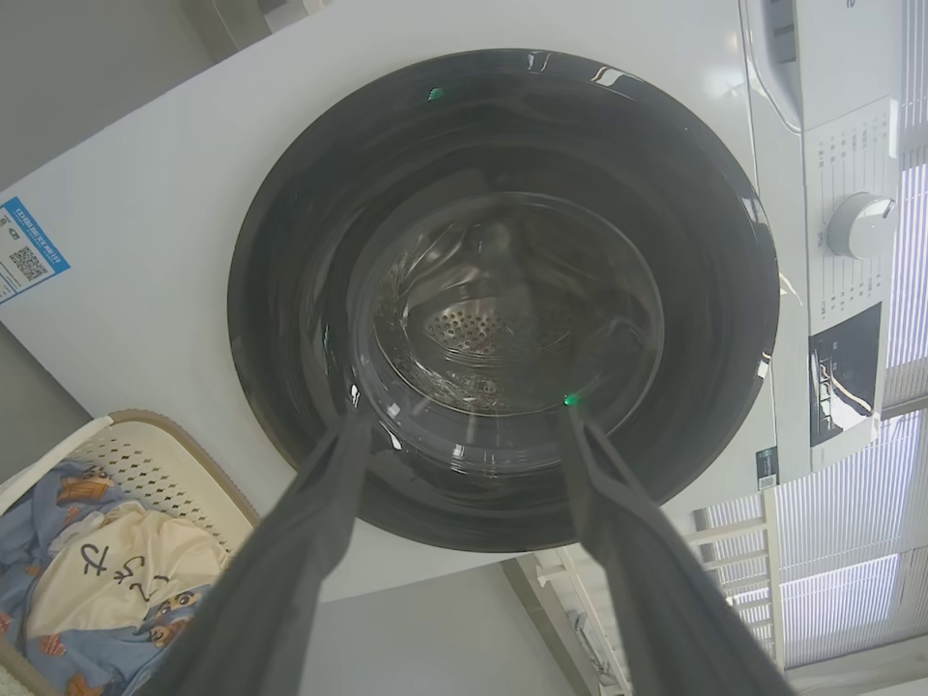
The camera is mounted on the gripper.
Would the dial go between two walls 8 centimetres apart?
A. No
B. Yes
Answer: B
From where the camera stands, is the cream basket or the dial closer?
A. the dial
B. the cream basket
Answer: A
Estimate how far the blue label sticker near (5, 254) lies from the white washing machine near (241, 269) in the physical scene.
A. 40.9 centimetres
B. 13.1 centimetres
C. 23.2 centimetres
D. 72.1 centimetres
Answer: C
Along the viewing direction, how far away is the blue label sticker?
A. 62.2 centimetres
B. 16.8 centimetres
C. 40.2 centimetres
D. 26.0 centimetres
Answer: C
